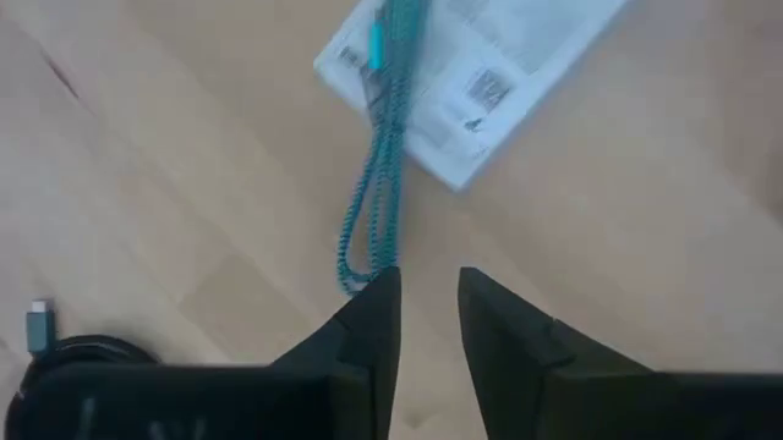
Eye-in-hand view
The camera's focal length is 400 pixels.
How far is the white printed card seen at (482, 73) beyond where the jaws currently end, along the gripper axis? The white printed card seen at (482, 73): 7.3 centimetres.
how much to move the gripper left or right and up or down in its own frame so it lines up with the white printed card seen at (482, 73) The gripper should go 2.6 centimetres right and 5.4 centimetres up.
